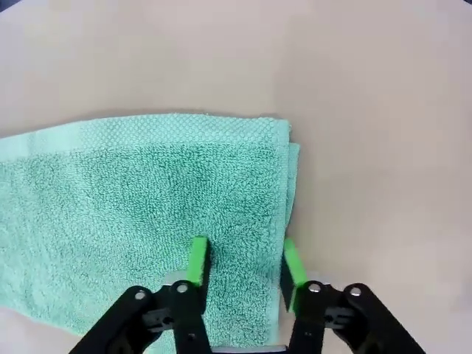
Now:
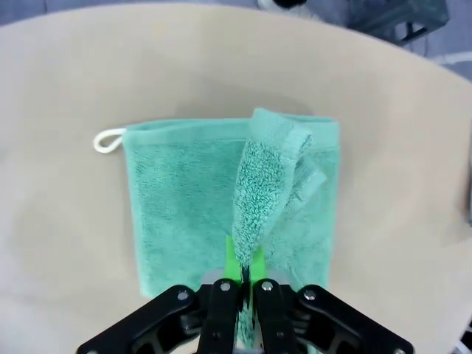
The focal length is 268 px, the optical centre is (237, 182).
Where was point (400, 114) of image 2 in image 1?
[337, 81]
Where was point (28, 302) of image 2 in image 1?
out of view
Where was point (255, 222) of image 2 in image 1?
moved
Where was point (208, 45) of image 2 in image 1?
[26, 43]
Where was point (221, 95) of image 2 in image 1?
[35, 99]
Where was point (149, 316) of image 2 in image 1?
on the gripper
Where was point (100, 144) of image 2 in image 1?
out of view
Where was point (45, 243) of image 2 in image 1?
out of view
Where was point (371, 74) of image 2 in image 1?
[256, 11]
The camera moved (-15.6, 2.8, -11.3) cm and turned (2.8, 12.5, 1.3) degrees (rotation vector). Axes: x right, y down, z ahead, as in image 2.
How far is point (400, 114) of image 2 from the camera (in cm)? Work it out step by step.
Match in image 1: (337, 81)
Lens distortion: too large to triangulate
Depth ≈ 24.9 cm
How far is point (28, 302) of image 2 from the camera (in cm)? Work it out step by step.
Match in image 1: out of view, so can't triangulate
Depth ≈ 24.5 cm
